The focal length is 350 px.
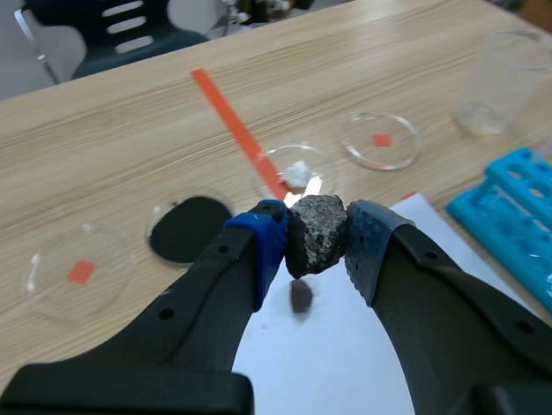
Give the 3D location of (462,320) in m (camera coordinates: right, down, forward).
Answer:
(0.044, 0.027, 0.081)

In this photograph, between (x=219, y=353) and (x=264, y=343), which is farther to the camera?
(x=264, y=343)

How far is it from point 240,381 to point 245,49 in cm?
53.9

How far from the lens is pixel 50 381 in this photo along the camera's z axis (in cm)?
5.1

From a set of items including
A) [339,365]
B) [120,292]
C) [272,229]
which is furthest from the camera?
[120,292]

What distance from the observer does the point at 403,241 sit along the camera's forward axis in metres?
0.107

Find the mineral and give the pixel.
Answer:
[317,226]

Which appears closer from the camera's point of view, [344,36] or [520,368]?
[520,368]

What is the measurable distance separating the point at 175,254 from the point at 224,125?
17.9 centimetres

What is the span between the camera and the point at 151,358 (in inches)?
2.57

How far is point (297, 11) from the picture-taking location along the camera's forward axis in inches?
82.52

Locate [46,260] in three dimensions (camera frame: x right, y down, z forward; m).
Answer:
(-0.210, 0.048, 0.315)

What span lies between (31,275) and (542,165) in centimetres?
45.7

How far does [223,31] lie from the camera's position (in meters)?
1.806

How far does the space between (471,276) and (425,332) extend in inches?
0.80

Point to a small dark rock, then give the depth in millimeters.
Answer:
[301,298], 279 millimeters

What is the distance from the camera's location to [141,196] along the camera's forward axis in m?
0.359

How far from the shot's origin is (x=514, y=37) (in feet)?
1.252

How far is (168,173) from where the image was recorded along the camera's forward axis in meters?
0.377
